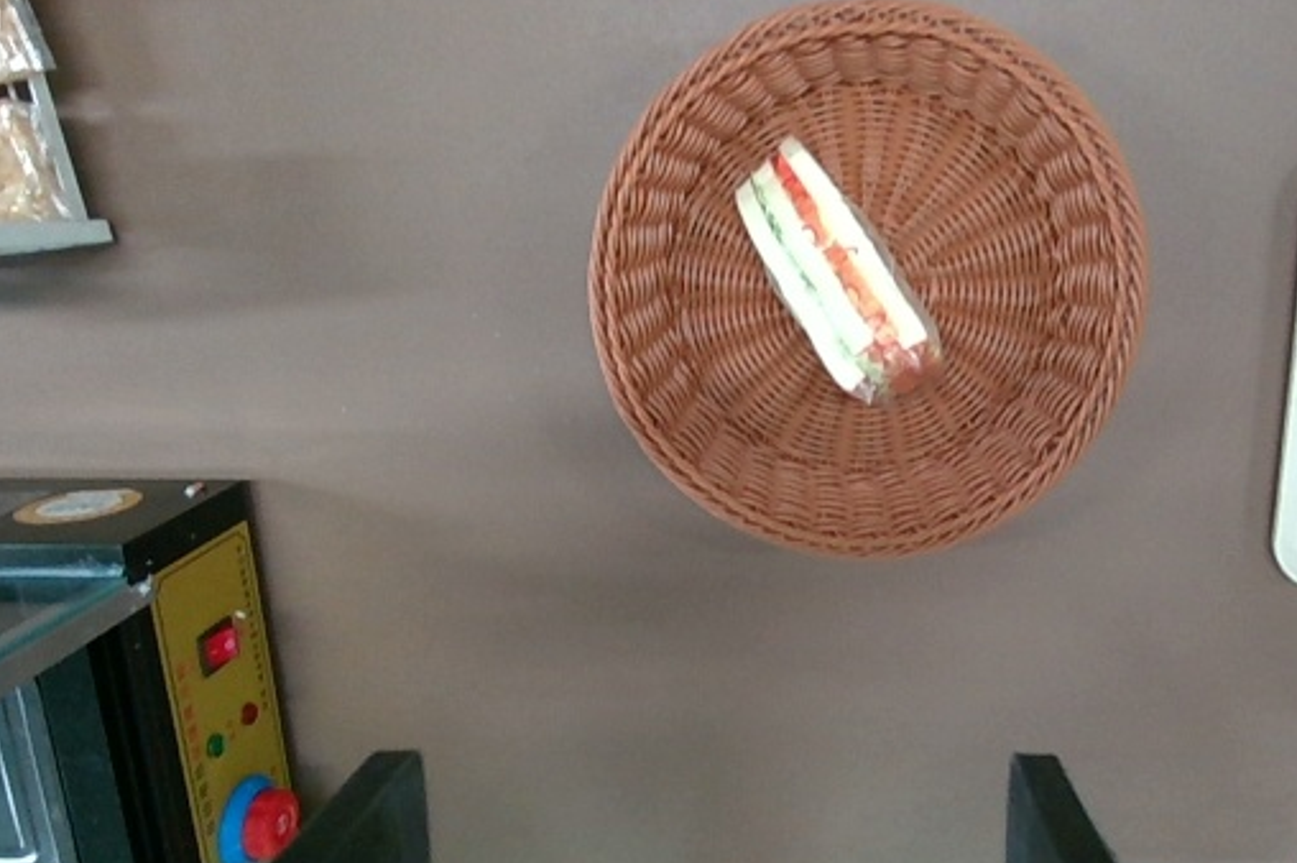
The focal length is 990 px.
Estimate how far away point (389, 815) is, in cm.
13.4
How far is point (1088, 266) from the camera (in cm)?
53.3
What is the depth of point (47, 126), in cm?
54.4
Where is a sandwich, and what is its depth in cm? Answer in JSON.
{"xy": [838, 266], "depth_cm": 48.0}
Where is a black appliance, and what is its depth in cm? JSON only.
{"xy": [179, 670], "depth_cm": 54.3}
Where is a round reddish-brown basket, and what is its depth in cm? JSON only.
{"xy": [690, 363], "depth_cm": 57.9}
